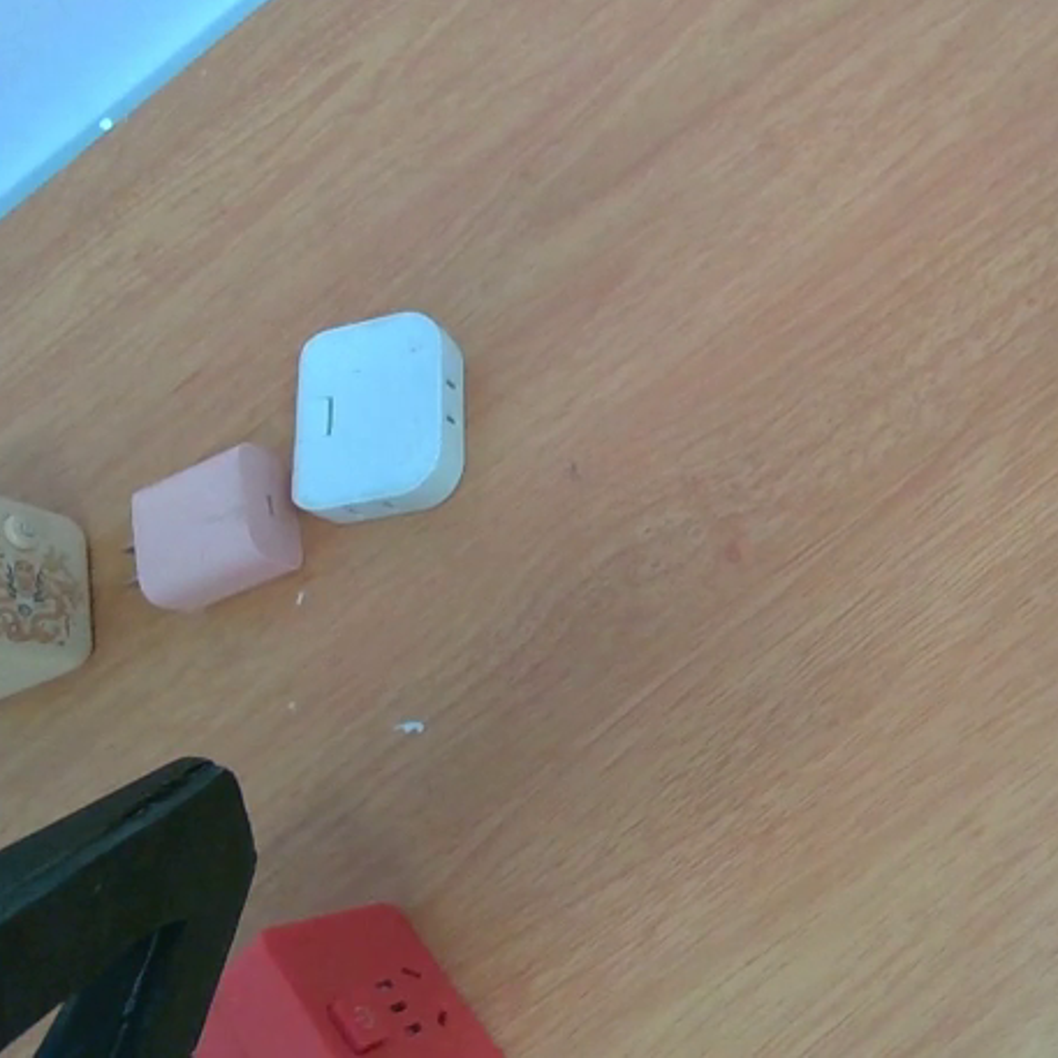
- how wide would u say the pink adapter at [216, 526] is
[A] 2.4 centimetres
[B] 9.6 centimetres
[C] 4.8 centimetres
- C
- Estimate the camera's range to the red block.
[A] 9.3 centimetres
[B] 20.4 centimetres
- B
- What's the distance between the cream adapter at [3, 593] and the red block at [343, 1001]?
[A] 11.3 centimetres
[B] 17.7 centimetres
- B
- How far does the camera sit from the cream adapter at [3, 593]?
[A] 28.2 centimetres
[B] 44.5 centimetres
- A
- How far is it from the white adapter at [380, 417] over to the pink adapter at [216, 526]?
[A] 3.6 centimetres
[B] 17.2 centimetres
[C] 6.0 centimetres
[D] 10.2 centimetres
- C
